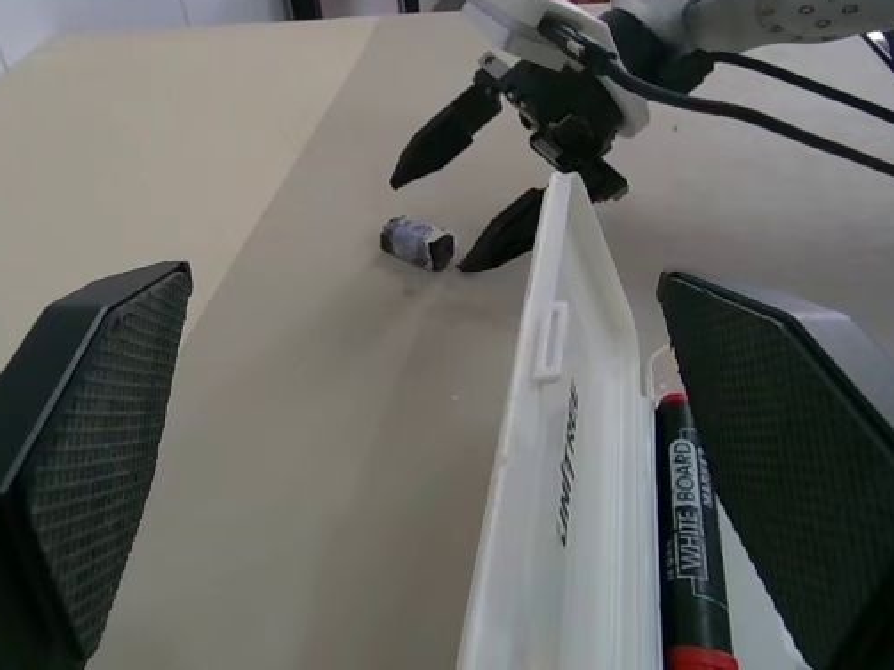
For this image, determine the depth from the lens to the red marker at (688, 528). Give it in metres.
0.210 metres.
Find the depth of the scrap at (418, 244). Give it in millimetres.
354 millimetres.
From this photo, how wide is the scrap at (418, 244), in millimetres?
23 millimetres.
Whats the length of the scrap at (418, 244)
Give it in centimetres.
4.0 centimetres.
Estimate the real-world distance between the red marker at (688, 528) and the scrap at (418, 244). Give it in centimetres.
18.4 centimetres.
